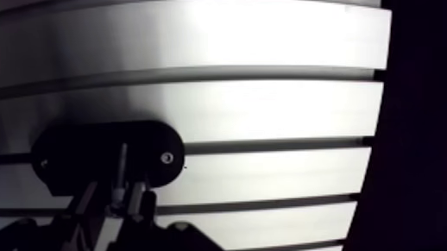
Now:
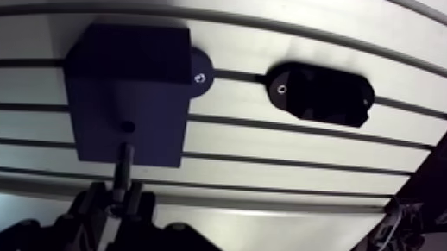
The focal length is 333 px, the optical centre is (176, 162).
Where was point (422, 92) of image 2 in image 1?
[279, 116]
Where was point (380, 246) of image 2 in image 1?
out of view
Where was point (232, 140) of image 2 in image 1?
hidden
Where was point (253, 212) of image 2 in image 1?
out of view
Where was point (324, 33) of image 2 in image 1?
[76, 81]
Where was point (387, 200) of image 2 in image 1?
out of view
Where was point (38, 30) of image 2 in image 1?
out of view
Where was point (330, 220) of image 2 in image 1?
out of view
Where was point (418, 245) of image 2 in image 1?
out of view
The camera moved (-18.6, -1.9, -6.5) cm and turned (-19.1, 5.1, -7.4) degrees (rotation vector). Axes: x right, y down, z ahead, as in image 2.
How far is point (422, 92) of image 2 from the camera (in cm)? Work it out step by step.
In image 1: (279, 116)
Lens distortion: too large to triangulate
Depth by eye ≈ 25.3 cm
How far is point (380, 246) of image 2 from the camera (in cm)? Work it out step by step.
In image 1: out of view, so can't triangulate
Depth by eye ≈ 44.1 cm
